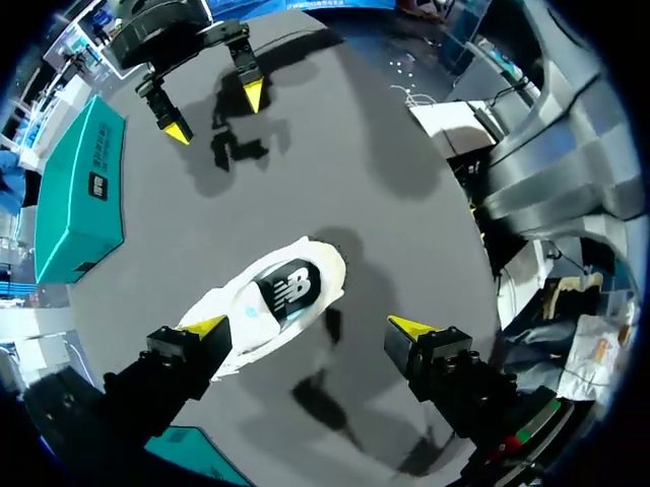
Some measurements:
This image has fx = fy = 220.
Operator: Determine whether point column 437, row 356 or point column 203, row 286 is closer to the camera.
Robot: point column 437, row 356
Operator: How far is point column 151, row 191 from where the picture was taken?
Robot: 12.0 inches
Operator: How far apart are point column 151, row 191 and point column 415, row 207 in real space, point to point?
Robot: 18.2 inches
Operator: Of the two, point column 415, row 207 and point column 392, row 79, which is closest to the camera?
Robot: point column 415, row 207
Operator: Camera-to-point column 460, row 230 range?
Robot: 11.9 inches
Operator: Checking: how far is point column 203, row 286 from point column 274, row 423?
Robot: 10.2 inches
